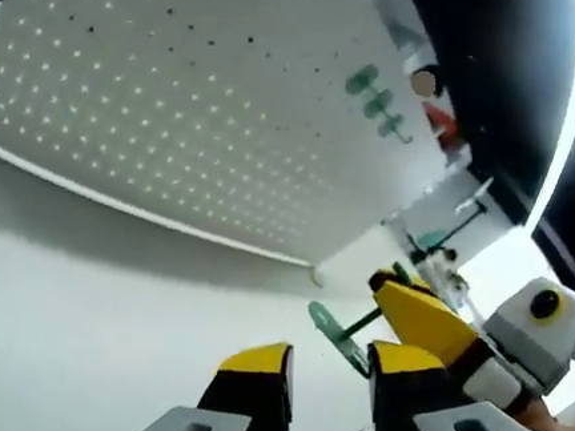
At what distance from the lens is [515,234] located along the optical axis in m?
4.024

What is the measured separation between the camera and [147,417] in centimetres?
18.5

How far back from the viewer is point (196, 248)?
1.303 ft

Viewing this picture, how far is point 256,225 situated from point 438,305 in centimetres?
37.4

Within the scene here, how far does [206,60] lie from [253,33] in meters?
0.048

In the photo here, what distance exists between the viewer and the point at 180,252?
368 millimetres

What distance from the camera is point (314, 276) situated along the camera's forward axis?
2.073 ft

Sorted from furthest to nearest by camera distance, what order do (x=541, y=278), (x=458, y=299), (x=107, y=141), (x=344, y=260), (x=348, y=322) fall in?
(x=458, y=299) > (x=344, y=260) > (x=348, y=322) > (x=107, y=141) > (x=541, y=278)

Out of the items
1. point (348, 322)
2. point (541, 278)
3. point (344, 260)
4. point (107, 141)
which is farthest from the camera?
point (344, 260)

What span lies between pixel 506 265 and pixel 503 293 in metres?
0.532

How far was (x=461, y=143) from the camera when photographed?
4145mm

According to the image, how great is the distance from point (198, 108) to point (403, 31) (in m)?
3.147

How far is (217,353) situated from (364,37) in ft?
1.284

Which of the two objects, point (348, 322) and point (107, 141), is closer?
point (107, 141)

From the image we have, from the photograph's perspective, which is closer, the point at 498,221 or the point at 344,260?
the point at 344,260

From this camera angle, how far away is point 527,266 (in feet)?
12.272

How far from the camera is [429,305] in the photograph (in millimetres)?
90

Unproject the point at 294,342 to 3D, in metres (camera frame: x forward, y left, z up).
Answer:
(0.425, -0.007, -0.205)

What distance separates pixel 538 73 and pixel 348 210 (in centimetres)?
292.3

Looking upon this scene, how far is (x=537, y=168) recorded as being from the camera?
9.085 ft

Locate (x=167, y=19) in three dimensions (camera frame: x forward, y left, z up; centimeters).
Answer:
(18.0, 10.8, 16.1)

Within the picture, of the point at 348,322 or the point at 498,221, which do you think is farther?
the point at 498,221

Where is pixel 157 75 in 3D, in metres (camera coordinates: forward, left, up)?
(0.218, 0.124, 0.126)
